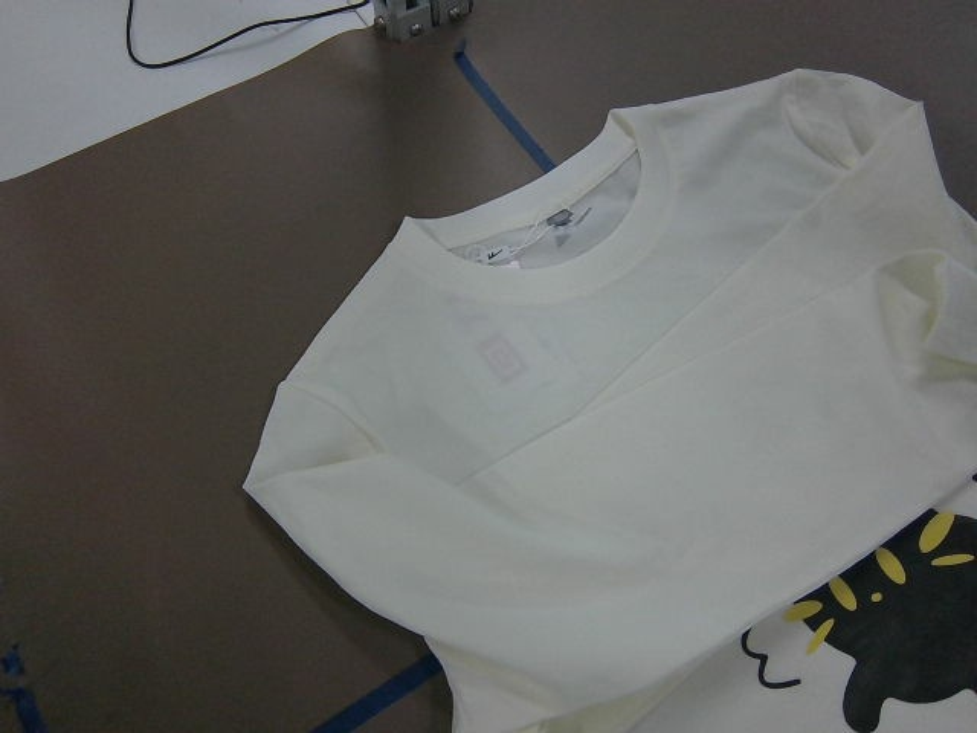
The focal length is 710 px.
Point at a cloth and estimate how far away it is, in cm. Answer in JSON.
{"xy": [619, 403], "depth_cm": 39.8}
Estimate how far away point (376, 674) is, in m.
0.340
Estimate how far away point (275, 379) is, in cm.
40.5
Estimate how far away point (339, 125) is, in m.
0.485
